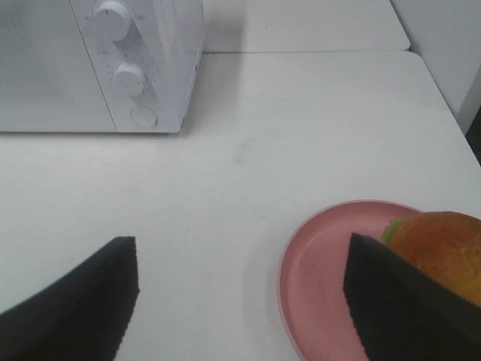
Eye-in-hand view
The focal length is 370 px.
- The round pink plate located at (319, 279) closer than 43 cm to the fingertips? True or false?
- True
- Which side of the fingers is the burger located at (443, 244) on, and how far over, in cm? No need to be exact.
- Approximately 17 cm right.
